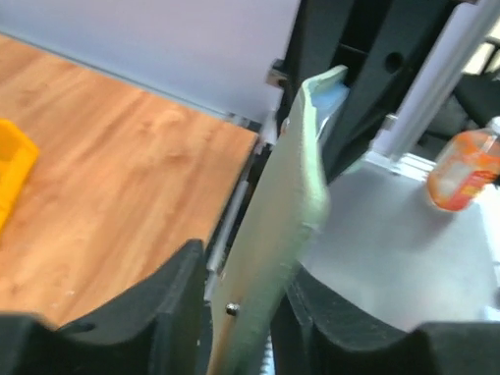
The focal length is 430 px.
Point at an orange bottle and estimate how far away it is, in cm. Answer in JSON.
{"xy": [467, 162], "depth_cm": 77.7}
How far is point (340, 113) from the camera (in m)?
0.19
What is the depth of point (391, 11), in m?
0.18
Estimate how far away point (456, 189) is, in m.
0.82
